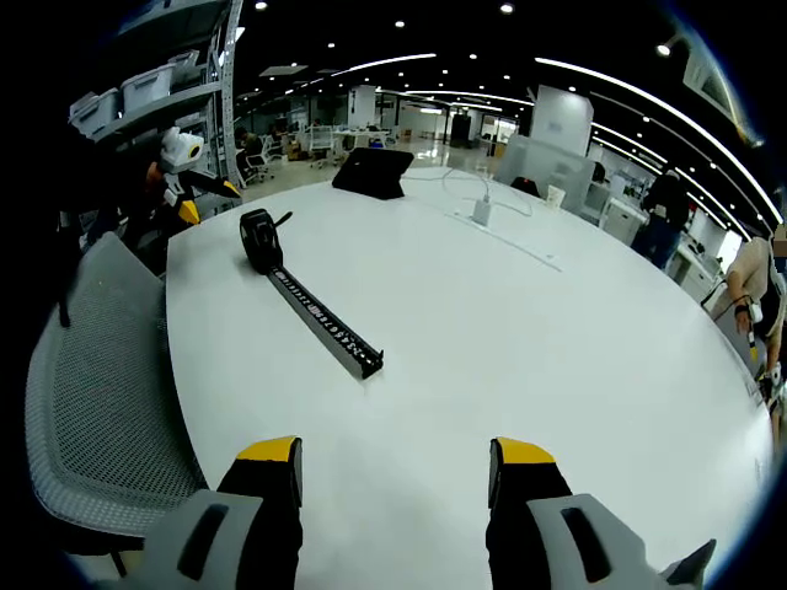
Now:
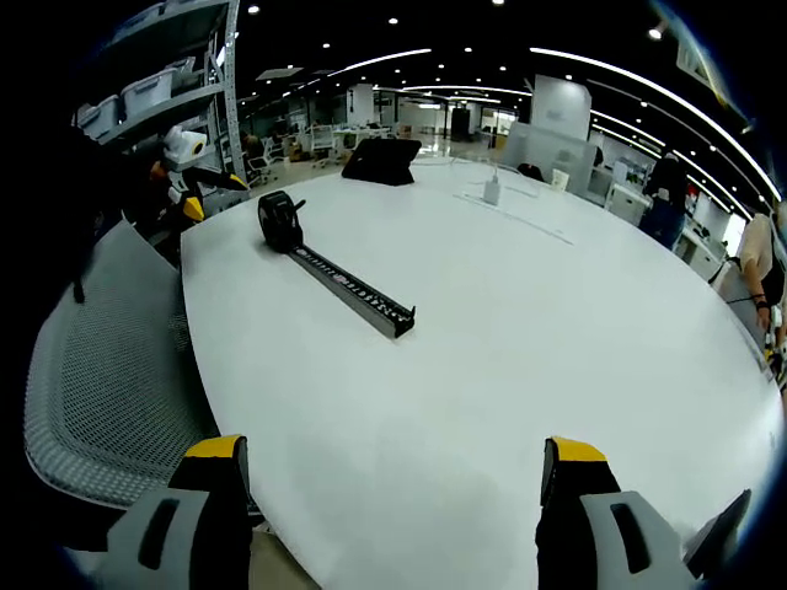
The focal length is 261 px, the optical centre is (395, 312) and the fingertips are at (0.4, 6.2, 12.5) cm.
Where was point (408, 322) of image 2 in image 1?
[375, 365]
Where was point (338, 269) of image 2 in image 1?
[313, 299]
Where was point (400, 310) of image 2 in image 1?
[369, 351]
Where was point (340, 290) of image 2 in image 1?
[313, 323]
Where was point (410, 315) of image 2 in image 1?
[378, 357]
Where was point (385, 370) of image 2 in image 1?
[350, 413]
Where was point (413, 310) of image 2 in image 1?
[382, 353]
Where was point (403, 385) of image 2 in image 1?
[367, 429]
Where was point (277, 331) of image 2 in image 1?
[251, 362]
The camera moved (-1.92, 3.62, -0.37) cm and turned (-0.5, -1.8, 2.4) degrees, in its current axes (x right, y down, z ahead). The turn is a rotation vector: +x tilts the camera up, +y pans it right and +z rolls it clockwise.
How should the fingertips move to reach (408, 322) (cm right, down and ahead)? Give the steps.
Match in image 1: (375, 365)
Lens distortion: small
Without the rotation = (375, 365) rotated by (0.5, 1.8, -2.4) degrees = (385, 363)
Parallax in y = 363 − 322 = 41 px
Pixels from centre = 363 − 312 = 51 px
Depth = (focal length × move down − pixels from centre × move ahead) ÷ parallax = (261 × 3.62 − 51 × (-0.37)) ÷ 41 = (944.82 − (-18.87)) ÷ 41 = 963.69 ÷ 41 = 23.5 cm
Right of the camera = (x − centre x) × depth ÷ focal length = (408 − 395) × 23.5 ÷ 261 = 1.2 cm
Down from the camera = (y − centre y) × depth ÷ focal length = (322 − 312) × 23.5 ÷ 261 = 0.9 cm
From the fingertips = (right, down, depth) − fingertips = (1.2, 0.9, 23.5) − (0.4, 6.2, 12.5) = (0.8, -5.3, 11.0) cm
Between the fingers? no
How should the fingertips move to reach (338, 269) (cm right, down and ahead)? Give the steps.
Match in image 1: (313, 299)
Lens distortion: small
Without the rotation = (313, 299) rotated by (0.5, 1.8, -2.4) degrees = (321, 300)
Parallax in y = 300 − 269 = 31 px
Pixels from centre = 300 − 312 = -12 px
Depth = (focal length × move down − pixels from centre × move ahead) ÷ parallax = (261 × 3.62 − (-12) × (-0.37)) ÷ 31 = (944.82 − 4.44) ÷ 31 = 940.38 ÷ 31 = 30.3 cm
Right of the camera ≈ -6.8 cm
Down from the camera ≈ -5.1 cm
From the fingertips = (right, down, depth) − fingertips = (-6.8, -5.1, 30.3) − (0.4, 6.2, 12.5) = (-7.2, -11.3, 17.8) cm
Between the fingers? no
